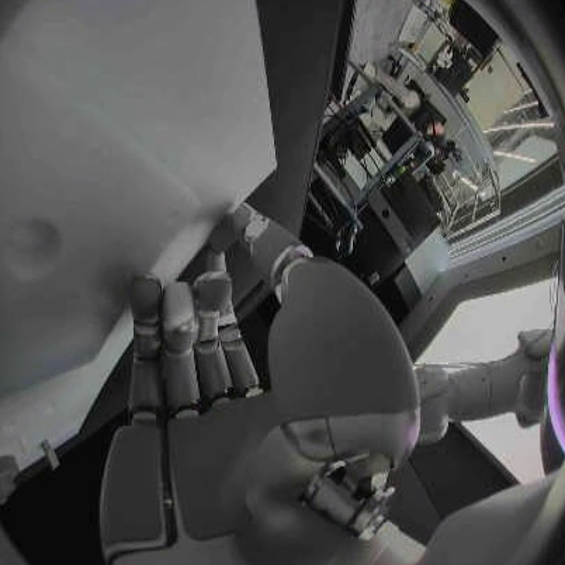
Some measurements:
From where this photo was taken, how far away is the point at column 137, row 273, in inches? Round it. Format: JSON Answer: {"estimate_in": 3}
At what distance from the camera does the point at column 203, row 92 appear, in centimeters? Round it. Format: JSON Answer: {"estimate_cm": 4}
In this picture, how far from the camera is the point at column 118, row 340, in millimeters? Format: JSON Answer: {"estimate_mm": 101}
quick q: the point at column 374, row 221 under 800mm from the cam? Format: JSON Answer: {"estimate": false}
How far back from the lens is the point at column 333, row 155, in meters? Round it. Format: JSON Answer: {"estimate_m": 0.95}
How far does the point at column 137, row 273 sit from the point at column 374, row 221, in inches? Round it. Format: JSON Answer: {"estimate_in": 46}
